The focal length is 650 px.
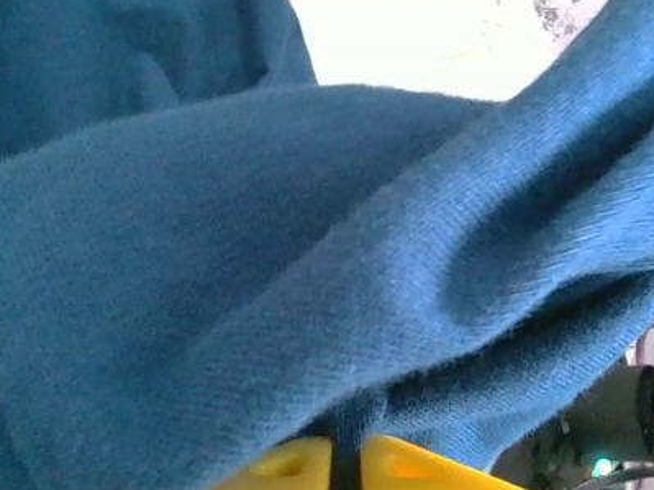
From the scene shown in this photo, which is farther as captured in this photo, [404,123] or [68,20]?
[68,20]

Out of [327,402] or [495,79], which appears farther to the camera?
[495,79]

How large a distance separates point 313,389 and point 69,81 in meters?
0.220

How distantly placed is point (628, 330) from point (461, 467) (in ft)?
0.100

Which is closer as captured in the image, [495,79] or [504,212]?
[504,212]

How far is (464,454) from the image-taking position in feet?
0.340

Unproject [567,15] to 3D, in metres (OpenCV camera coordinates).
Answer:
(0.238, -0.226, 0.623)

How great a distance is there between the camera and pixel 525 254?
6.8 cm

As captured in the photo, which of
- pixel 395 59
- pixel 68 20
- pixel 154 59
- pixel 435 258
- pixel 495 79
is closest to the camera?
pixel 435 258

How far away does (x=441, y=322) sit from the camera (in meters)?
0.068

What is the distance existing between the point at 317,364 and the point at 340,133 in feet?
0.104

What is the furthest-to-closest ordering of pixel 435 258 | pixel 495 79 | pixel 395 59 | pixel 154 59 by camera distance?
1. pixel 495 79
2. pixel 395 59
3. pixel 154 59
4. pixel 435 258

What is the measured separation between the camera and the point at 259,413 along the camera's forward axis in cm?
6.5

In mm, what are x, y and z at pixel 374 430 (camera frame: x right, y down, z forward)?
(6, 25, 88)

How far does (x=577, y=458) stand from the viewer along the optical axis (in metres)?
0.433

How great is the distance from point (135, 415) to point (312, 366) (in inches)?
0.79

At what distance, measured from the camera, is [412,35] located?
0.434 meters

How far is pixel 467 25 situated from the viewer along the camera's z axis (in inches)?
19.13

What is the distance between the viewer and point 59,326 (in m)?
0.076

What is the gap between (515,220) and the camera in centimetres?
7.0

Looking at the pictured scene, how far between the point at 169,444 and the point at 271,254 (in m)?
0.024

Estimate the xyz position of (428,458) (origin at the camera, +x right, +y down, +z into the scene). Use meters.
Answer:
(0.013, 0.027, 0.081)

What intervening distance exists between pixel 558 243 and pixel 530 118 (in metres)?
0.014
